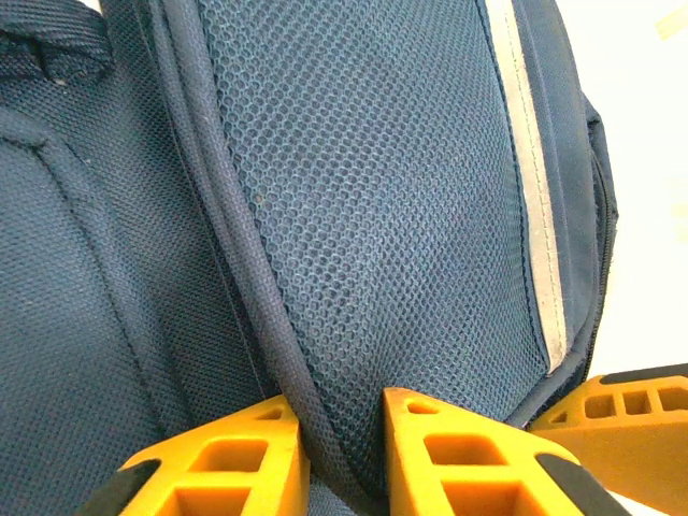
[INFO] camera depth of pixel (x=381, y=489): 8 centimetres
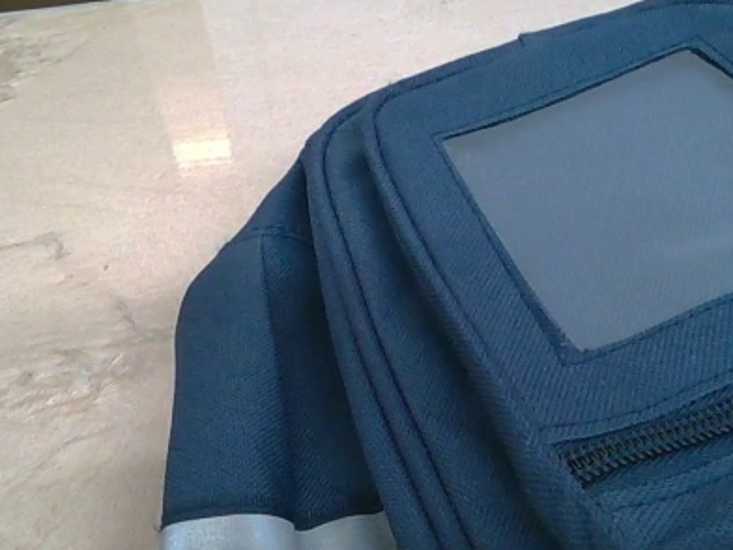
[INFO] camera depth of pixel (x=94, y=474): 19 centimetres
